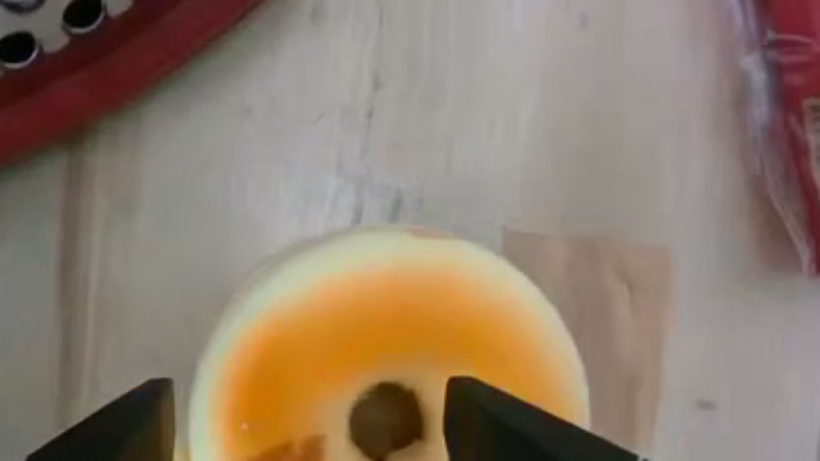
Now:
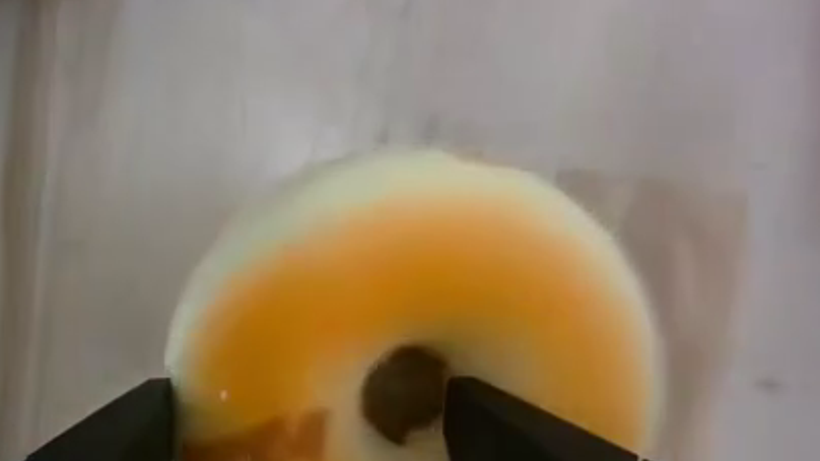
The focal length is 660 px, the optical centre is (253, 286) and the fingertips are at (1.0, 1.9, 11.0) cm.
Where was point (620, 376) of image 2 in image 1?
[553, 399]
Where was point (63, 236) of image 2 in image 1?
[105, 316]
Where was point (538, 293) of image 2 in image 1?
[480, 338]
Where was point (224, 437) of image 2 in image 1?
[243, 460]
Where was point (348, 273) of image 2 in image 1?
[327, 328]
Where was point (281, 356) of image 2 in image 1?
[284, 394]
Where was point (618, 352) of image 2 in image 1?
[550, 379]
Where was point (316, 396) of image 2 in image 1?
[314, 425]
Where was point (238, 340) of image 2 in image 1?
[250, 382]
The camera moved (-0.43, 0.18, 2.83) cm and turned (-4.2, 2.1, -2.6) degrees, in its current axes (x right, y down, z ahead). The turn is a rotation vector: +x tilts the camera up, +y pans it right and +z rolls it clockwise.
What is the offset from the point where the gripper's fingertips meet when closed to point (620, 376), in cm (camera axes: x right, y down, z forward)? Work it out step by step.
In image 1: (553, 399)
Lens distortion: small
With the camera's turn undone = (553, 399) rotated by (4.2, -2.1, 2.6) degrees = (517, 361)
Disparity in x = 517 − 620 = -103 px
Pixels from centre = 517 − 253 = 264 px
Depth = (focal length × move right − pixels from centre × move ahead) ÷ disparity = (660 × (-0.43) − 264 × 2.83) ÷ (-103) = (-283.8 − 747.12) ÷ (-103) = -1030.92 ÷ (-103) = 10.0 cm
Right of the camera = (x − centre x) × depth ÷ focal length = (620 − 253) × 10.0 ÷ 660 = 5.6 cm
Down from the camera = (y − centre y) × depth ÷ focal length = (376 − 286) × 10.0 ÷ 660 = 1.4 cm
From the fingertips = (right, down, depth) − fingertips = (5.6, 1.4, 10.0) − (1.0, 1.9, 11.0) = (4.6, -0.5, -1.0) cm
Between the fingers? maybe
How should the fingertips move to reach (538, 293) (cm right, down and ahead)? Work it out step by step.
In image 1: (480, 338)
Lens distortion: small
With the camera's turn undone = (480, 338) rotated by (4.2, -2.1, 2.6) degrees = (451, 299)
Disparity in x = 451 − 538 = -87 px
Pixels from centre = 451 − 253 = 198 px
Depth = (focal length × move right − pixels from centre × move ahead) ÷ disparity = (660 × (-0.43) − 198 × 2.83) ÷ (-87) = (-283.8 − 560.34) ÷ (-87) = -844.14 ÷ (-87) = 9.7 cm
Right of the camera = (x − centre x) × depth ÷ focal length = (538 − 253) × 9.7 ÷ 660 = 4.2 cm
Down from the camera = (y − centre y) × depth ÷ focal length = (293 − 286) × 9.7 ÷ 660 = 0.1 cm
From the fingertips = (right, down, depth) − fingertips = (4.2, 0.1, 9.7) − (1.0, 1.9, 11.0) = (3.2, -1.8, -1.3) cm
Between the fingers? no
